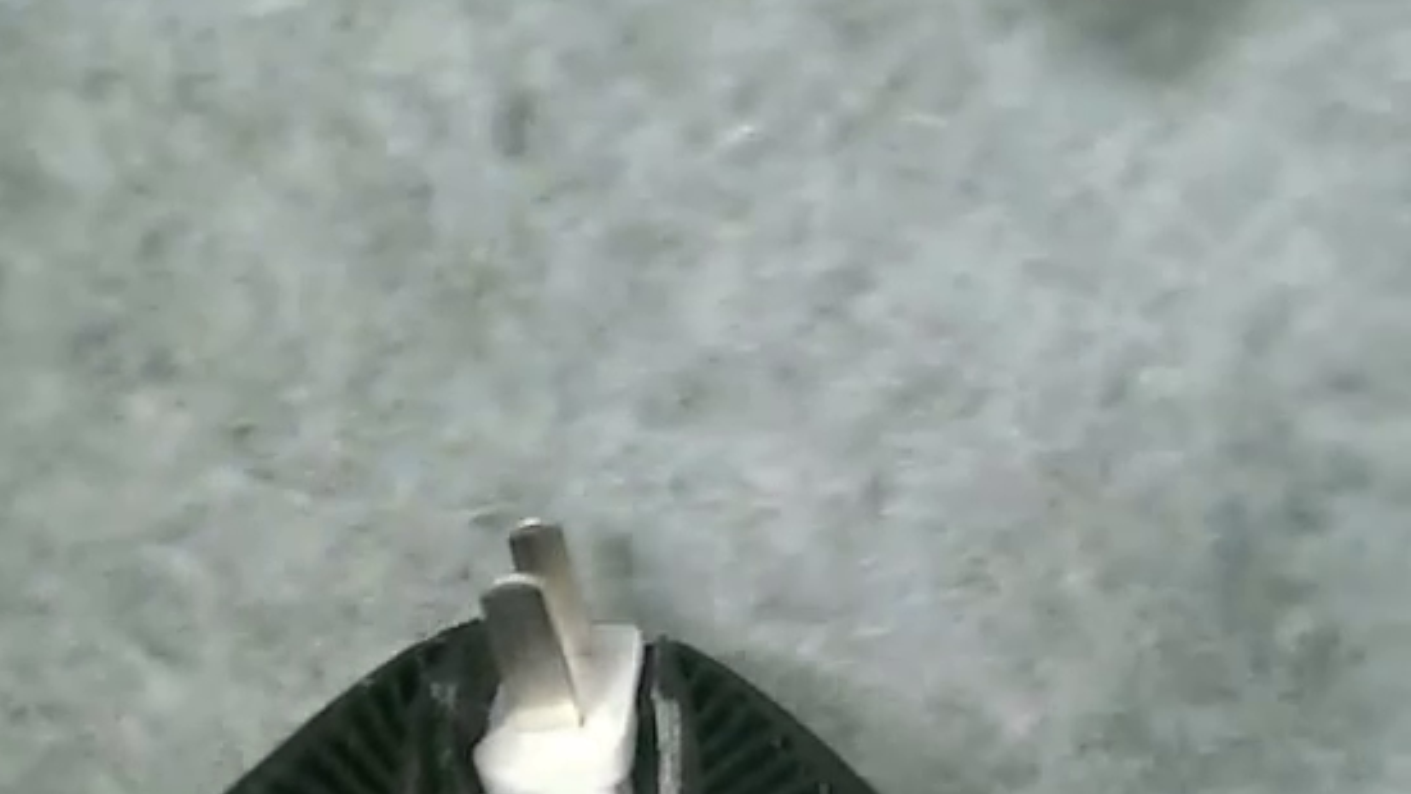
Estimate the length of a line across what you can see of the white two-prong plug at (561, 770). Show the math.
True size ≈ 1.5 cm
Endpoints: (482, 781), (634, 761)
Size in pixels = √((634 - 482)² + (781 - 761)²) = 153 px
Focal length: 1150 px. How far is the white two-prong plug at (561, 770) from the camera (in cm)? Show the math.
Depth = focal length × true size / size in pixels = 1150 × 1.5 / 153 = 11.3 cm
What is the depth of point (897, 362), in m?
0.12
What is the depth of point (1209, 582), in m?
0.12
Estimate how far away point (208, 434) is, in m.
0.14
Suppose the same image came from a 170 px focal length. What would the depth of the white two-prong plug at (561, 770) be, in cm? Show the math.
Depth = focal length × true size / size in pixels = 170 × 1.5 / 153 = 1.7 cm
